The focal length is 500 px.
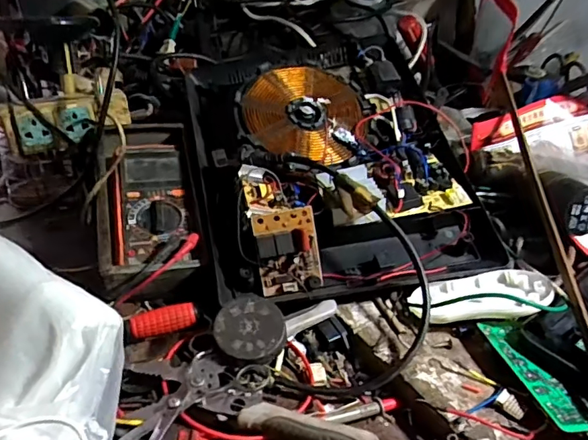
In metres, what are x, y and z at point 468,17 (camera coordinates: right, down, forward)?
(0.274, -0.319, 0.785)

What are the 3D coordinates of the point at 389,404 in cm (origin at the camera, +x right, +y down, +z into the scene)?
(7.6, 14.7, 39.6)

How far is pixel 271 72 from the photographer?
595mm

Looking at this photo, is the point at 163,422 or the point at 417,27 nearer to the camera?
the point at 163,422

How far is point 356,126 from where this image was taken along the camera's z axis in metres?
0.585

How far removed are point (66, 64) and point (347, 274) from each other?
0.397 meters

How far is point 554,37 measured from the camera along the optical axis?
796mm

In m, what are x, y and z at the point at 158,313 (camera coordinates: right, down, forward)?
(-0.116, 0.080, 0.427)

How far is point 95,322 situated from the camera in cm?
30.8

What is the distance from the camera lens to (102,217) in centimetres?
48.2

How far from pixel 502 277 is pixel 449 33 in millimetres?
471

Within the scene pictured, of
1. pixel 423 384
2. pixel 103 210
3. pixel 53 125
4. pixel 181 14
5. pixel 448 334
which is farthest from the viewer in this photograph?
pixel 181 14

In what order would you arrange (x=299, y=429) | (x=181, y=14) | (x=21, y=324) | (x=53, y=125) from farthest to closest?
(x=181, y=14) > (x=53, y=125) > (x=299, y=429) > (x=21, y=324)

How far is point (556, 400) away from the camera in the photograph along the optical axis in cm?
36.3

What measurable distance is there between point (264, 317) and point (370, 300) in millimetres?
119

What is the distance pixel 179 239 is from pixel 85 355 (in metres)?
0.192

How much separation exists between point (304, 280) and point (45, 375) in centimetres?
23.6

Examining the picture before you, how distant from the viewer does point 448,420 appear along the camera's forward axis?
36.4cm

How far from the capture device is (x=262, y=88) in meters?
0.575

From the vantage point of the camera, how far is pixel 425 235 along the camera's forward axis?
51.7 cm

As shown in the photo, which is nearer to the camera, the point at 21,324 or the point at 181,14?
the point at 21,324

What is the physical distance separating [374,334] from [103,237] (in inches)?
10.43

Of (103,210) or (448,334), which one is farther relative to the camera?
(103,210)
